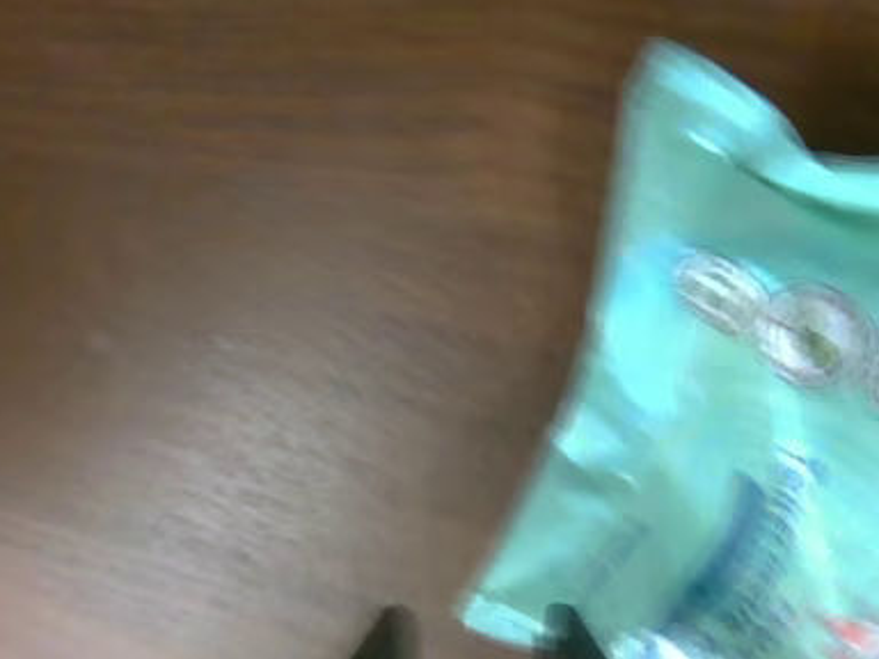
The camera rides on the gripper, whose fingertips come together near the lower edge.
remaining TCP advance to the mint-green pouch:
4.3 centimeters.
the mint-green pouch in-plane TCP correction:
6.6 centimeters to the right; 1.8 centimeters up.
